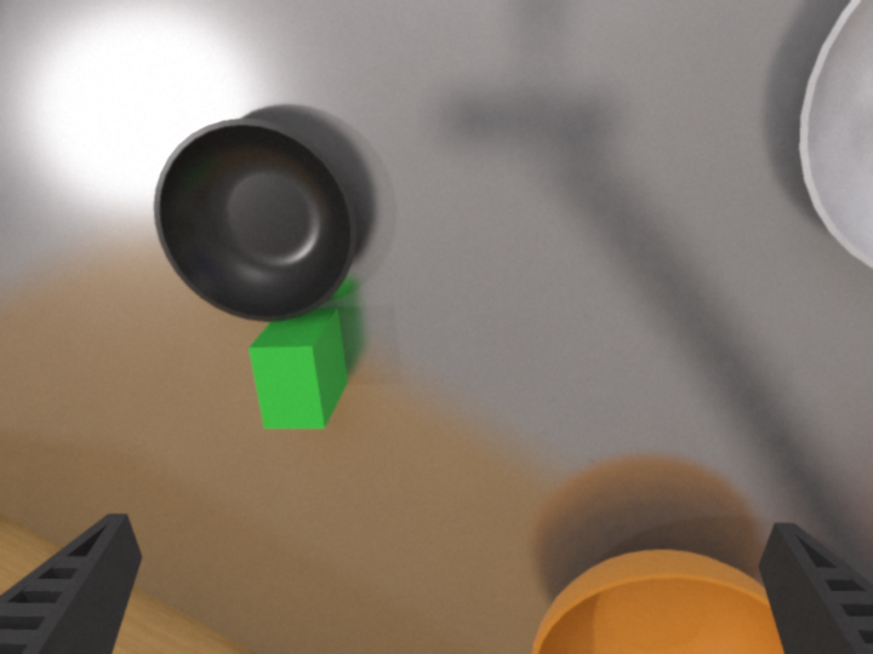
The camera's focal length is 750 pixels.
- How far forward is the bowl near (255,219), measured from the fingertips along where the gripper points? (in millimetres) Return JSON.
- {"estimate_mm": 262}
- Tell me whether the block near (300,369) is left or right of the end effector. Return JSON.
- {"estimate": "left"}
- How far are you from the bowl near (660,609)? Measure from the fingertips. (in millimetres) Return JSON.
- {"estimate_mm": 376}
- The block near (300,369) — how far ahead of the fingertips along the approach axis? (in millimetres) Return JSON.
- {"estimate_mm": 202}
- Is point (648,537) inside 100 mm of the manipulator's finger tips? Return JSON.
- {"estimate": false}
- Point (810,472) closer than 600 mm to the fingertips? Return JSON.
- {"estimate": true}
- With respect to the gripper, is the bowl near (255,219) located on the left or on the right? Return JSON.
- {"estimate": "left"}
